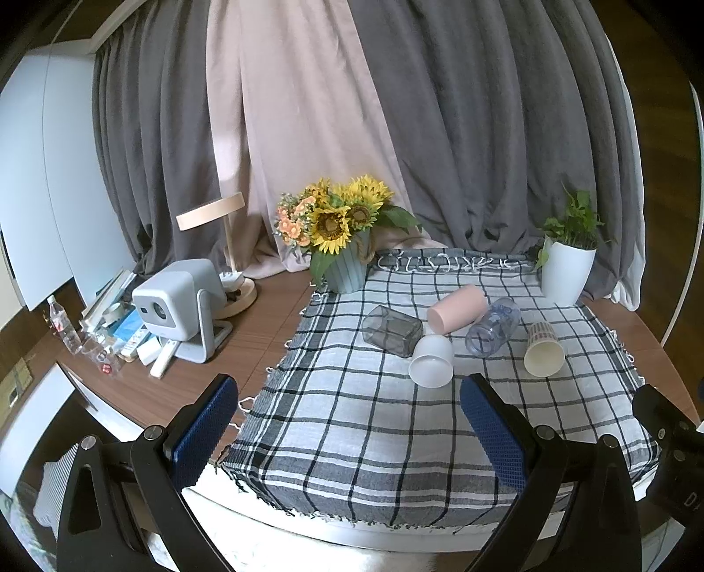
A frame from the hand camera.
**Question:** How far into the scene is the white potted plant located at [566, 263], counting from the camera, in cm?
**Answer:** Around 45cm.

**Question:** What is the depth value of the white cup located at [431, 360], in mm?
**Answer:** Around 379mm.

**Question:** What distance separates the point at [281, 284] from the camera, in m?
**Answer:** Around 0.78m.

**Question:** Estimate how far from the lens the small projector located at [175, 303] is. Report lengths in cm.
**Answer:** Around 42cm.

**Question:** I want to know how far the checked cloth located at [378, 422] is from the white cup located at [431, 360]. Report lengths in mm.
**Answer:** Around 119mm.

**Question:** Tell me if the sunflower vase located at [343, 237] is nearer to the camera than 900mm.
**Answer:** Yep.

